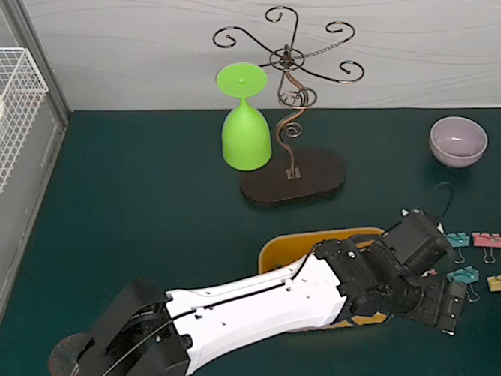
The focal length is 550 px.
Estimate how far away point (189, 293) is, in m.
0.497
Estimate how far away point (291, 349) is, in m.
0.906
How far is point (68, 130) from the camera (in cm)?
122.2
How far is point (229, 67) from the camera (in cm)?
82.6
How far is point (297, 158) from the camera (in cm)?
107.7
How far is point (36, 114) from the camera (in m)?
0.787
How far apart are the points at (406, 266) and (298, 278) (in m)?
0.144
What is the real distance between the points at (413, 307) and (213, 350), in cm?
32.3
